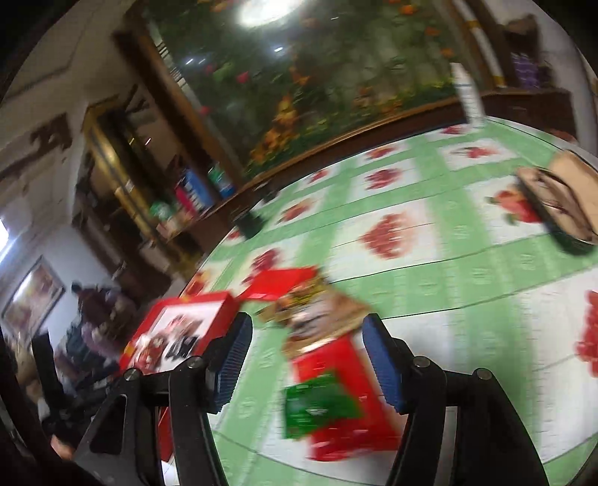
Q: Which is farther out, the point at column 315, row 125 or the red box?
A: When the point at column 315, row 125 and the red box are compared by camera distance, the farther is the point at column 315, row 125.
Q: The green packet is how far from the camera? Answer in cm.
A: From where the picture was taken, the green packet is about 12.5 cm away.
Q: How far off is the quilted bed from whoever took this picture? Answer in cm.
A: This image doesn't seem to have a quilted bed in it.
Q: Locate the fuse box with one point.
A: I don't see the fuse box anywhere in the frame.
